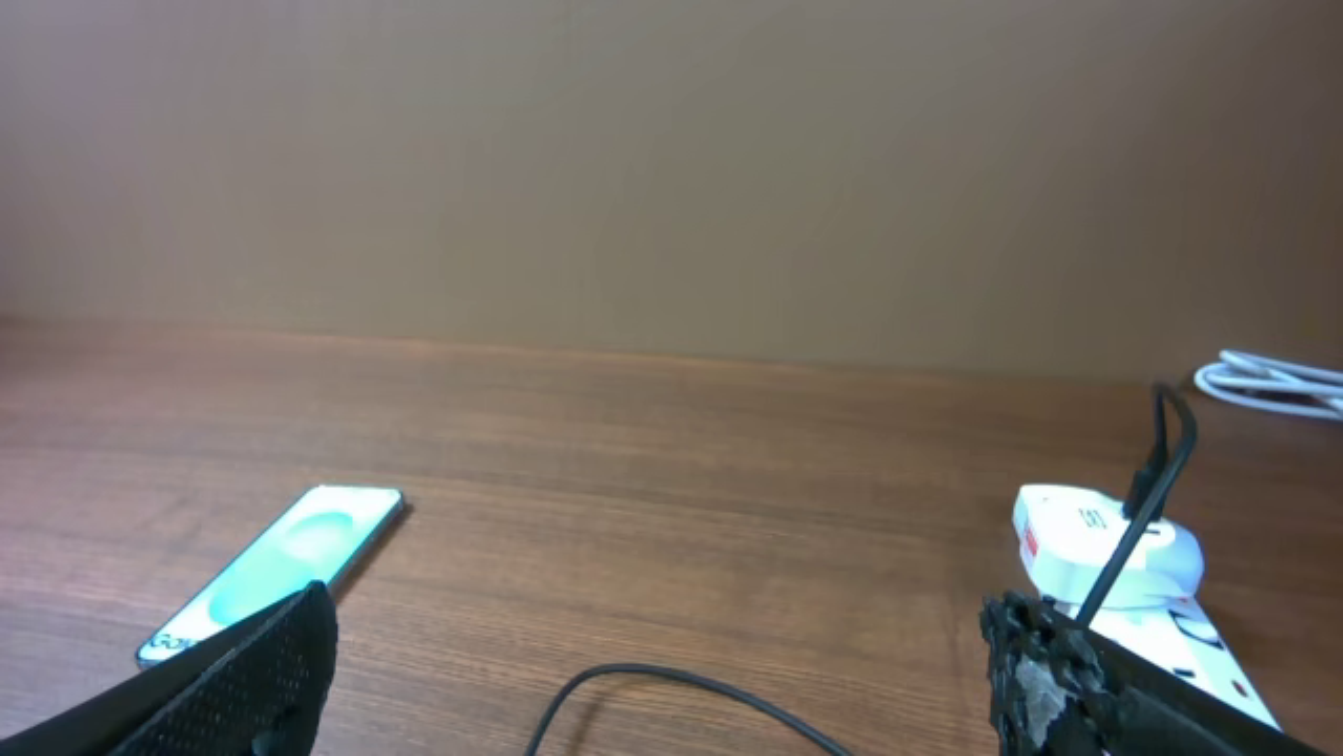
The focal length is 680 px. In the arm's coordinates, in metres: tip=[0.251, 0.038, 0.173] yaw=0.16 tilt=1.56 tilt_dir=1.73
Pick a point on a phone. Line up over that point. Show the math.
Phone: pixel (315, 542)
Spot straight below the gripper: below the image
Gap right in the image ≈ -0.208 m
Gap up in the image ≈ 0.243 m
Image right, in the arm's axes = (cos(yaw), sin(yaw)) = (cos(0.16), sin(0.16)) = (0.987, 0.159)
Image up, in the arm's axes = (-sin(yaw), cos(yaw)) = (-0.159, 0.987)
Move = gap right * image right + gap up * image up = -0.208 * (0.987, 0.159) + 0.243 * (-0.159, 0.987) = (-0.244, 0.207) m
Target = tip + move = (0.251, 0.038) + (-0.244, 0.207) = (0.007, 0.245) m
Distance to move = sqrt((-0.244)^2 + 0.207^2) = 0.320 m
Already lined up (within 0.02 m)? 0.320 >= 0.02, so no
